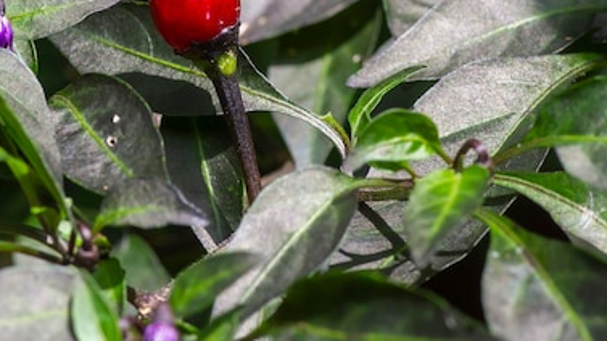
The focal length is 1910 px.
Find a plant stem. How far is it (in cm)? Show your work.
Location: (237, 126)
Endpoints: (218, 65), (258, 193)
Size in pixels = √((258 − 218)² + (193 − 65)²) = 134 px
True size ≈ 2.0 cm
Distance from the camera = focal length × true size / size in pixels = 1910 × 2.0 / 134 = 28.5 cm
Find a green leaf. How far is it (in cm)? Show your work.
Location: (169, 69)
Endpoints: (63, 31), (343, 134)
Size in pixels = √((343 − 63)² + (134 − 31)²) = 298 px
True size ≈ 4.7 cm
Distance from the camera = focal length × true size / size in pixels = 1910 × 4.7 / 298 = 30.1 cm
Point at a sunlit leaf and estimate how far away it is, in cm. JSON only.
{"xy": [493, 23], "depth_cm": 30.9}
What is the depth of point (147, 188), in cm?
25.8
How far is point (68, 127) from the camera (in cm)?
28.3
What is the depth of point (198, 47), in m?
0.284
